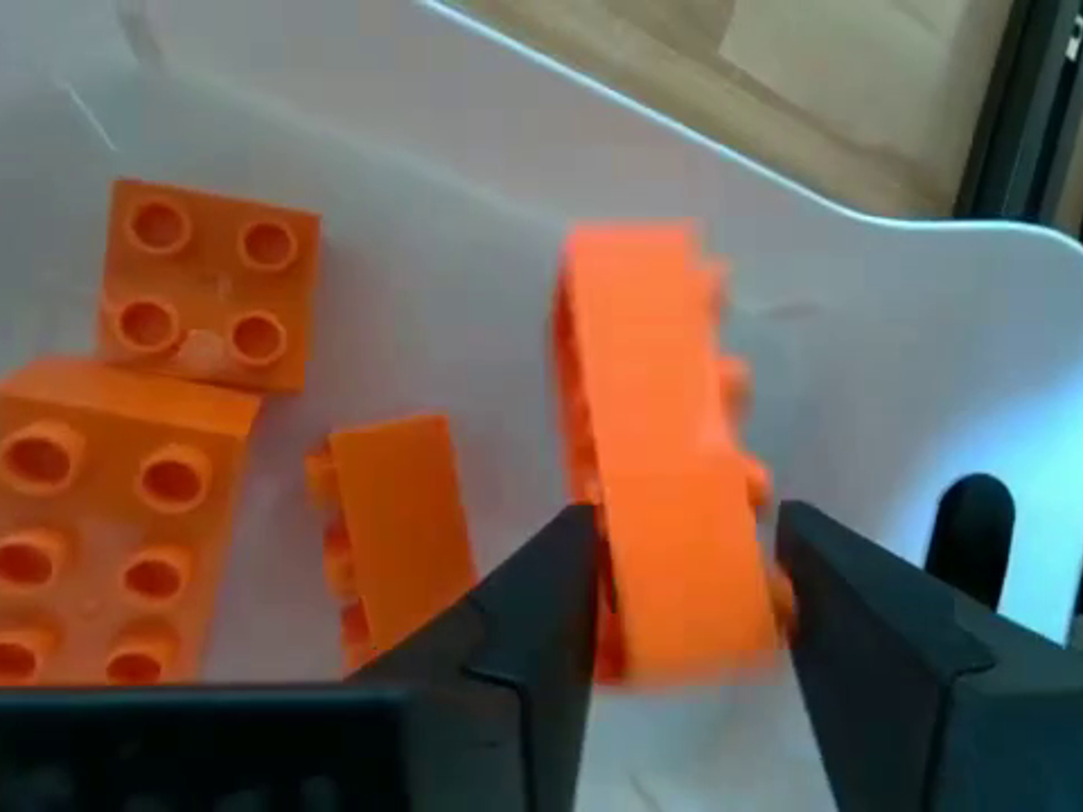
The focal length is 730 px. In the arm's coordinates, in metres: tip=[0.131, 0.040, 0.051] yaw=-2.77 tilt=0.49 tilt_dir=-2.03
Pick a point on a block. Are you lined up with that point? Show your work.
Block: at (664, 474)
Going straight down, the gripper lands at: (695, 534)
Error right in the picture ≈ -0.009 m
Error up in the picture ≈ 0.011 m
Picture right, in the arm's axes = (cos(yaw), sin(yaw)) = (cos(-2.77), sin(-2.77)) = (-0.932, -0.363)
Picture up, in the arm's axes = (-sin(yaw), cos(yaw)) = (0.363, -0.932)
Move = error right × picture right + error up × picture up = -0.009 × (-0.932, -0.363) + 0.011 × (0.363, -0.932) = (0.012, -0.007) m
Goal = tip + move = (0.131, 0.040) + (0.012, -0.007) = (0.143, 0.033) m
Length of the move = √(0.012² + (-0.007)²) = 0.014 m
Lined up (within 0.02 m)? 0.014 < 0.02, so yes
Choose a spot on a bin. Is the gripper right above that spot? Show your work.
Bin: at (883, 316)
Going straight down, the gripper lands at: (695, 534)
Error right in the picture ≈ 0.068 m
Error up in the picture ≈ 0.038 m
Picture right, in the arm's axes = (cos(yaw), sin(yaw)) = (cos(-2.77), sin(-2.77)) = (-0.932, -0.363)
Picture up, in the arm's axes = (-sin(yaw), cos(yaw)) = (0.363, -0.932)
Move = error right × picture right + error up × picture up = 0.068 × (-0.932, -0.363) + 0.038 × (0.363, -0.932) = (-0.050, -0.060) m
Goal = tip + move = (0.131, 0.040) + (-0.050, -0.060) = (0.081, -0.020) m
Length of the move = √((-0.050)² + (-0.060)²) = 0.078 m
Lined up (within 0.02 m)? 0.078 ≥ 0.02, so no
